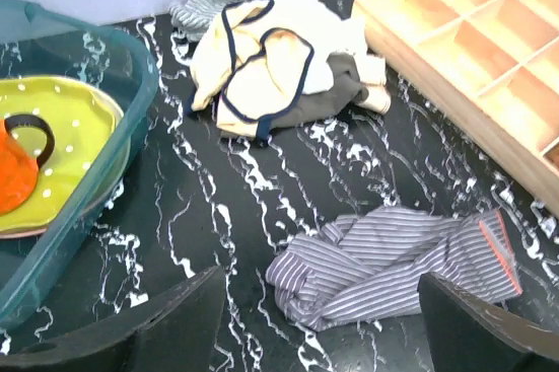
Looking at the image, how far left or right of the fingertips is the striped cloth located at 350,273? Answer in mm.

right by 27 mm

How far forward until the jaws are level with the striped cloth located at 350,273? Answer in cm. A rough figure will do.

16 cm

